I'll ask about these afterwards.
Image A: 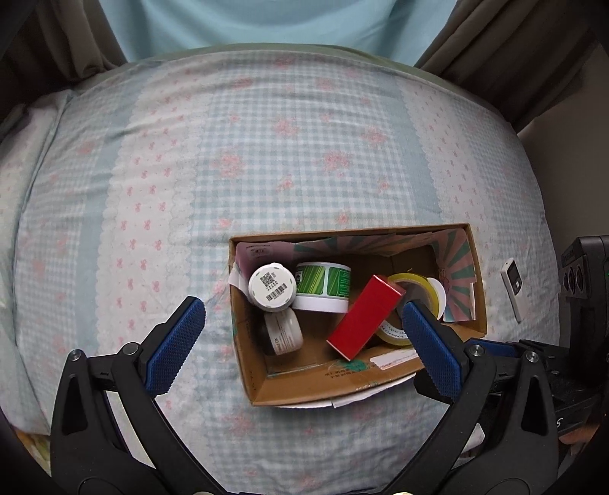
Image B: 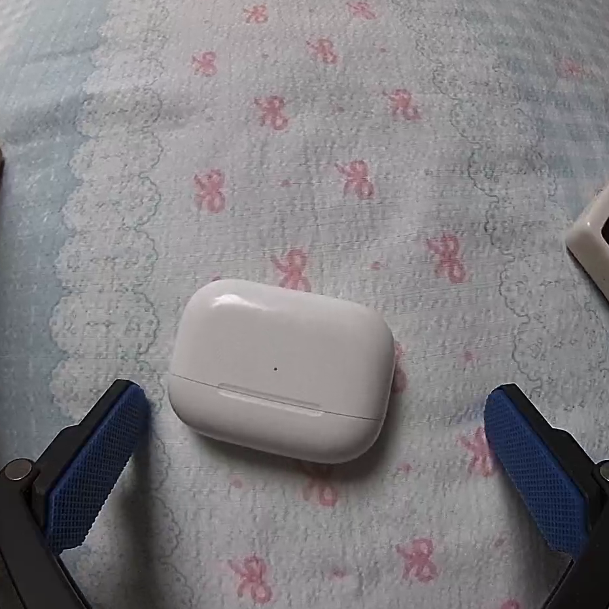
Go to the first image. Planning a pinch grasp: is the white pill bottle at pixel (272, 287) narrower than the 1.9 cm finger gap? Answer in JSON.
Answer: {"value": false}
